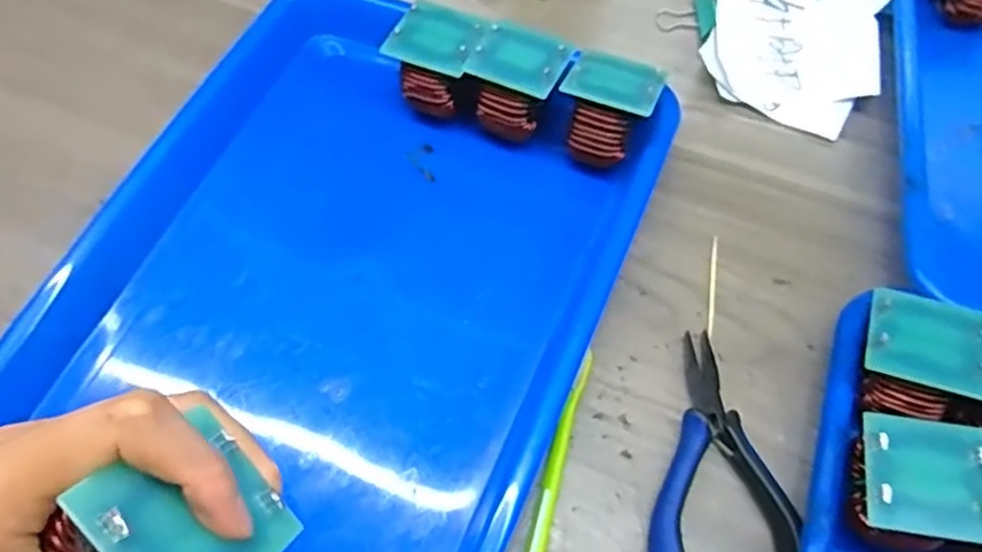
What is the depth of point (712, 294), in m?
0.364
